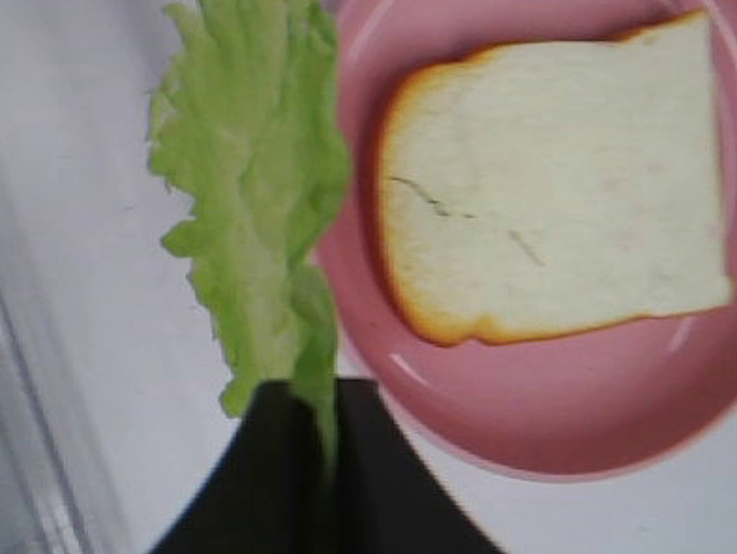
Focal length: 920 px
**Guess how far the spot at pixel (x=542, y=363) is from the lens. Use centimetres. Roughly is fine. Answer in a sentence.**
Its depth is about 34 cm.

**Determine the distance from the spot at pixel (x=40, y=132) to the spot at pixel (x=567, y=239). Use centimetres. Roughly is fine. Tell me briefly.**
About 18 cm apart.

**Is the camera more than 53 cm away from the spot at pixel (x=567, y=239)?**
No.

**Please tell me the depth of the spot at pixel (x=40, y=132) as seen from the camera. Use centimetres. Roughly is fine. Tell me briefly.**
28 cm or so.

**Does the spot at pixel (x=70, y=258) lie beyond 19 cm of the camera?**
Yes.

